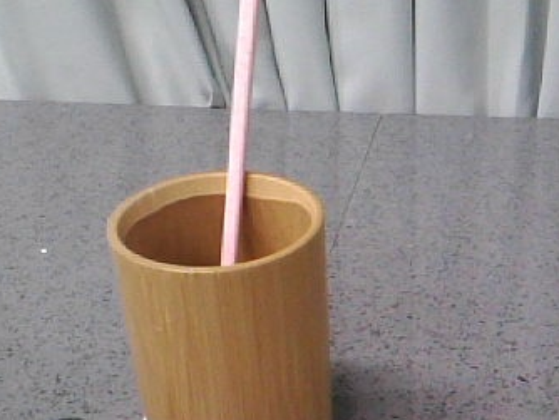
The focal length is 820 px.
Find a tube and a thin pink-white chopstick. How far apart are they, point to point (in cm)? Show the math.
Tube: pixel (230, 367), depth ≈ 30.0 cm
Thin pink-white chopstick: pixel (240, 97), depth ≈ 32.4 cm
Gap in the image plane ≈ 10.2 cm
Depth gap = 32.4 - 30.0 = 2.4 cm
Straight-line distance = sqrt(gap in the image plane^2 + depth gap^2) = sqrt(10.2^2 + 2.4^2) = 10.5 cm
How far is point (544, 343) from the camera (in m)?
0.451
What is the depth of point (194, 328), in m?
0.290
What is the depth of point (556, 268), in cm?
51.6
